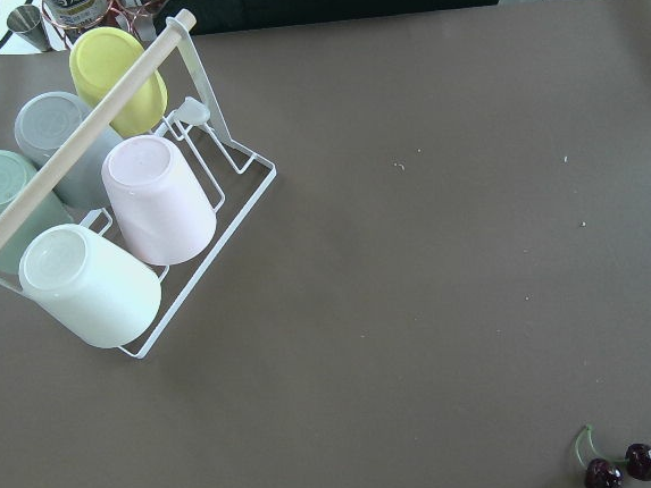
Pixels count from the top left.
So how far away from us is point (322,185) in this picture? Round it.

54 cm.

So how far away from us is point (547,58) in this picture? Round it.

58 cm.

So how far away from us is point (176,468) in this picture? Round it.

45 cm.

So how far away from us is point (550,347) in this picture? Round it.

48 cm.

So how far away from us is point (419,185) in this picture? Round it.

53 cm.

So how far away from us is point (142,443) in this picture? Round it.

45 cm.

